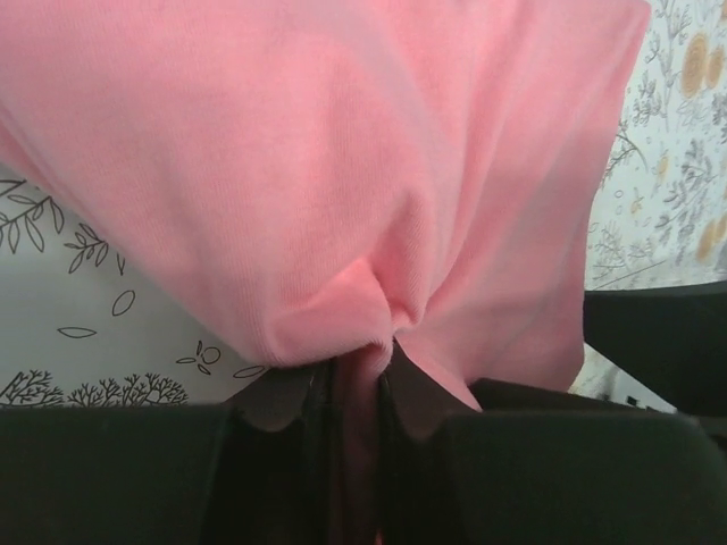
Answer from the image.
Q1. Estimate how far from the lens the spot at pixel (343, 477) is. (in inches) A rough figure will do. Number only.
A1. 4

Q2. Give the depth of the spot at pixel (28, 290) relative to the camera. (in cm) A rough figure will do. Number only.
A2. 10

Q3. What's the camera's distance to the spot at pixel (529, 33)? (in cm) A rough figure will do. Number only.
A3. 16

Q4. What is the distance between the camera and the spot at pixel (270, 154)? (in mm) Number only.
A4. 106

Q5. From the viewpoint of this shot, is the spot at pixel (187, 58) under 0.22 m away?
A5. Yes

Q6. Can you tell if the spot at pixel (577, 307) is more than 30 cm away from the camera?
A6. No

